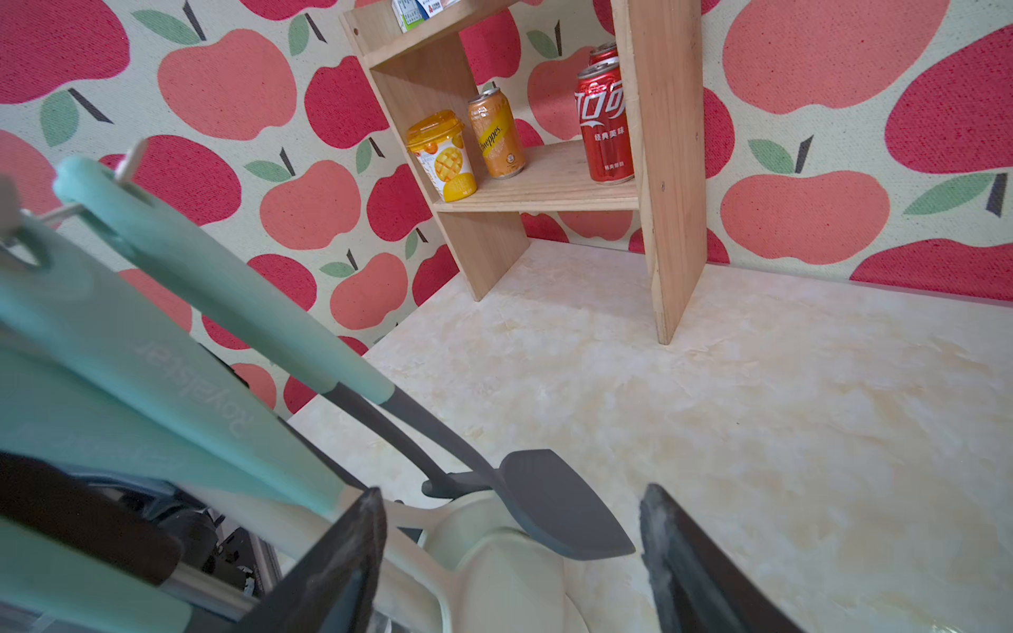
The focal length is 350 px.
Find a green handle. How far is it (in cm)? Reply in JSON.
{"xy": [142, 227], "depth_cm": 9.8}
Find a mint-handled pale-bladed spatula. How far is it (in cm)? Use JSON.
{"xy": [283, 333], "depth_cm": 12.9}
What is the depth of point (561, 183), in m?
0.490
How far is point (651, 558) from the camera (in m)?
0.087
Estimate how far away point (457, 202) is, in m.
0.585
